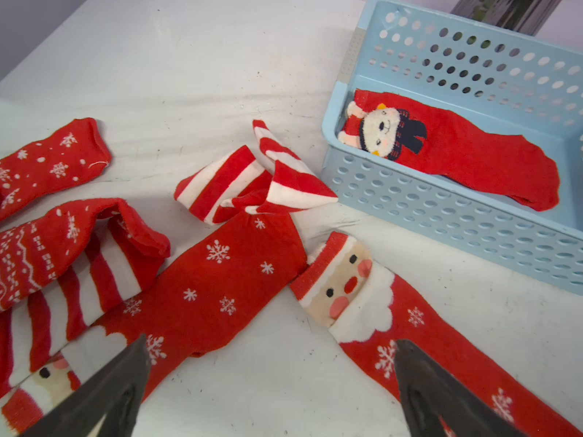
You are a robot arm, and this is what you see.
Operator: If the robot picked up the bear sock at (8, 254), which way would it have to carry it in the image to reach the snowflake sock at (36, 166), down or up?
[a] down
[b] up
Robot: b
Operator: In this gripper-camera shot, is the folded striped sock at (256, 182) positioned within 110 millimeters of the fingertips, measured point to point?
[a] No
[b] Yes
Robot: a
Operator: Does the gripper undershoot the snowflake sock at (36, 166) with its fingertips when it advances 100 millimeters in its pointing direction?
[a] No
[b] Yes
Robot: b
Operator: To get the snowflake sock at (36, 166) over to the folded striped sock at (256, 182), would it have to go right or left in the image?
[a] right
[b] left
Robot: a
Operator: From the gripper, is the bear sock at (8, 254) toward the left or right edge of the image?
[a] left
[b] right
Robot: a
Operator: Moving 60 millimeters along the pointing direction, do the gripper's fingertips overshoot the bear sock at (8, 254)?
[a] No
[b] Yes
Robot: a
